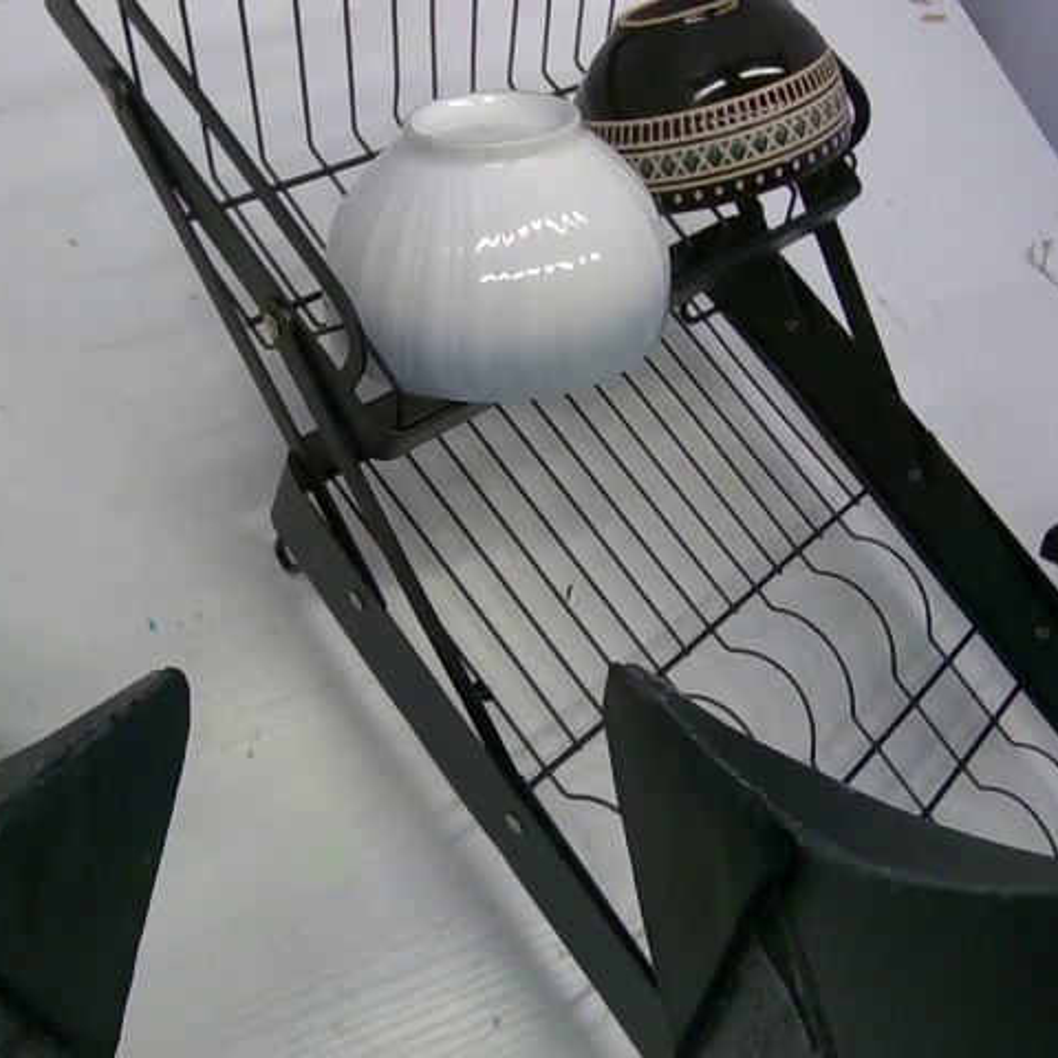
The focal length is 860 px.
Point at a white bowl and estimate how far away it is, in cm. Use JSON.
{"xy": [499, 247], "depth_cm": 25.0}
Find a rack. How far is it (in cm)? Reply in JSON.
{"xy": [737, 519], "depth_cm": 43.9}
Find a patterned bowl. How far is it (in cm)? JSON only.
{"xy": [724, 98], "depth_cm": 30.6}
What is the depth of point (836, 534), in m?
0.46
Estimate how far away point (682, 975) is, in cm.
10.5
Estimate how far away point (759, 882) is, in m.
0.08
